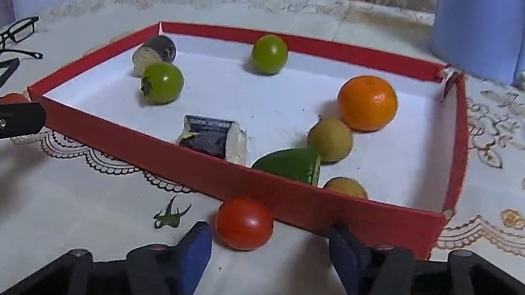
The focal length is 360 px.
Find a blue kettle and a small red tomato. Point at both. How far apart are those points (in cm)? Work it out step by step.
Blue kettle: at (492, 24), depth: about 32.2 cm
Small red tomato: at (243, 221), depth: about 16.0 cm
Difference across the image: about 30.8 cm
Depth difference = 32.2 - 16.0 = 16.2 cm
Straight-line distance = sqrt(difference across the image^2 + depth difference^2) = sqrt(30.8^2 + 16.2^2) = 34.8 cm
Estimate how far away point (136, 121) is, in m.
0.261
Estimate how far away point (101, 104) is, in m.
0.287
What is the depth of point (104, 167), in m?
0.219
